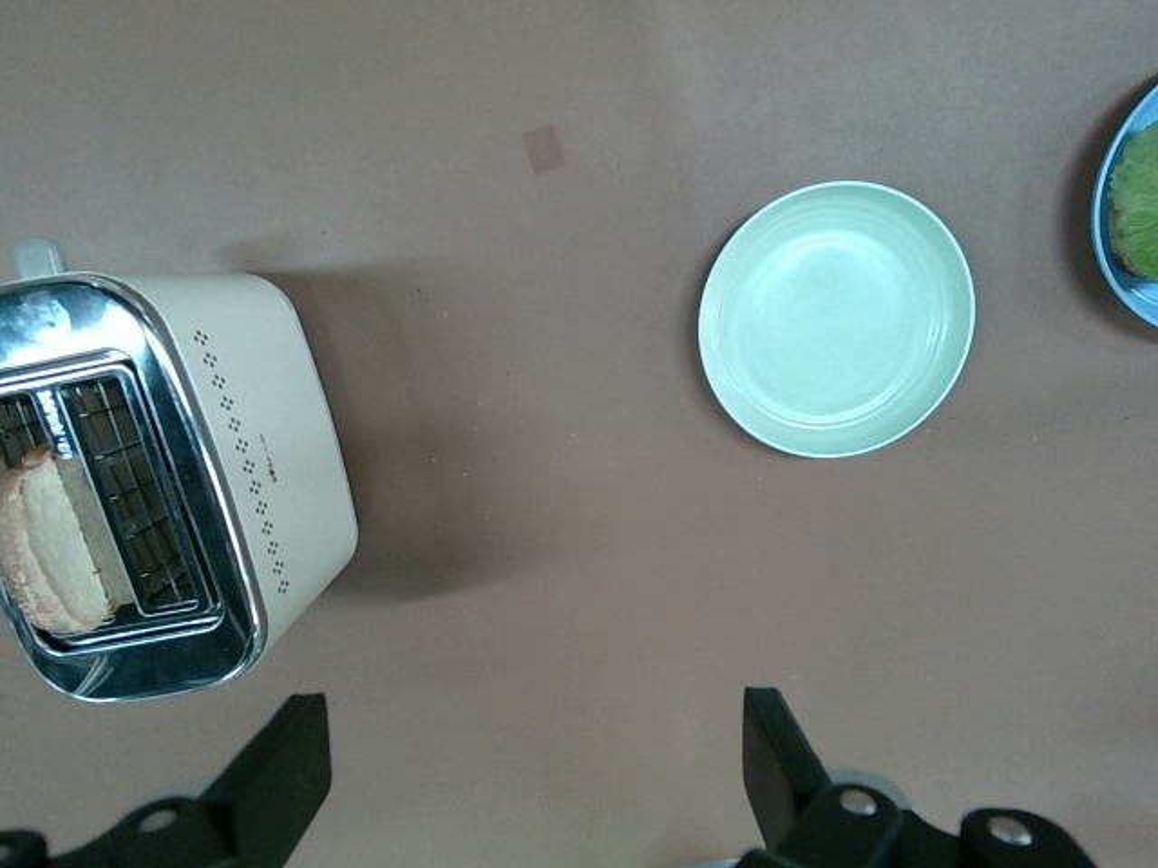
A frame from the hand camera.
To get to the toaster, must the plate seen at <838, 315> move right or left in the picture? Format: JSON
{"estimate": "left"}
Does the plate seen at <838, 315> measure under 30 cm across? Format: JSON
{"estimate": true}
